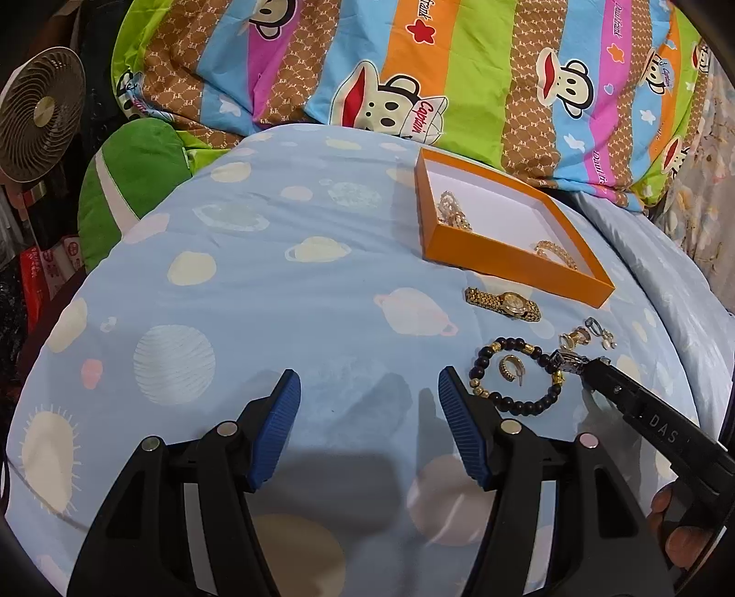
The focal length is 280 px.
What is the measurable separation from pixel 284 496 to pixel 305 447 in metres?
0.024

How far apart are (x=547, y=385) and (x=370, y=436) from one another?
12.1cm

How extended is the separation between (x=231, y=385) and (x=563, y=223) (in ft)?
1.292

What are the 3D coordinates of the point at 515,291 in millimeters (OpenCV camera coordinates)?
(117, -5, 203)

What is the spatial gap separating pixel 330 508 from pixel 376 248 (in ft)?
0.556

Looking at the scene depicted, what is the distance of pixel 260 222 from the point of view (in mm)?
201

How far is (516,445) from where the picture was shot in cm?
6.5

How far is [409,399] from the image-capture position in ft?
0.431

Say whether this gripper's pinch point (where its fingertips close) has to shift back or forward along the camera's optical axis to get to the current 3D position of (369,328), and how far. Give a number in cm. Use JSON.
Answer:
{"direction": "forward", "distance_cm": 2.6}

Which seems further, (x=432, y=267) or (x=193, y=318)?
(x=432, y=267)

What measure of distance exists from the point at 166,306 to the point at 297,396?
98 millimetres

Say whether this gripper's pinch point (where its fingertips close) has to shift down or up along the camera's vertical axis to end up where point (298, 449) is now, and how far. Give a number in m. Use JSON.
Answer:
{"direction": "down", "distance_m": 0.029}

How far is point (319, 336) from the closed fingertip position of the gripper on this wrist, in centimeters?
3.3

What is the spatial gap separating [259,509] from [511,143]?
0.654m

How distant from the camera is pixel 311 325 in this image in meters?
0.149

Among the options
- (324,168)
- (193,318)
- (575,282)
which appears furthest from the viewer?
(324,168)

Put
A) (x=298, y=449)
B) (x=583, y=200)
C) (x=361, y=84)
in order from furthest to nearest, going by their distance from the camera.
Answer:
1. (x=583, y=200)
2. (x=361, y=84)
3. (x=298, y=449)

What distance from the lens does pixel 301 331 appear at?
14.5 cm

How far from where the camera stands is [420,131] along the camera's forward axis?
0.448 meters

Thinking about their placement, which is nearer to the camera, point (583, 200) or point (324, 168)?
point (324, 168)

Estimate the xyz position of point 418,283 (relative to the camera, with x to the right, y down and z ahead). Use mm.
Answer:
(34, -10, 189)

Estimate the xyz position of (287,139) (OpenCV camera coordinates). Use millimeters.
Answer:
(-114, -224, 344)

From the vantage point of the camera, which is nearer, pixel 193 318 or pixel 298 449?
pixel 298 449

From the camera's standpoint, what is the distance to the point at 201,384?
11.3 cm

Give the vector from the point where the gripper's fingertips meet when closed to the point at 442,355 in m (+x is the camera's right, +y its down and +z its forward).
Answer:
(0.042, -0.003, 0.022)

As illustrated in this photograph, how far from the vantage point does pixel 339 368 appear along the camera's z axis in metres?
0.136

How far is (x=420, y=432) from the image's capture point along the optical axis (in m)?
0.120
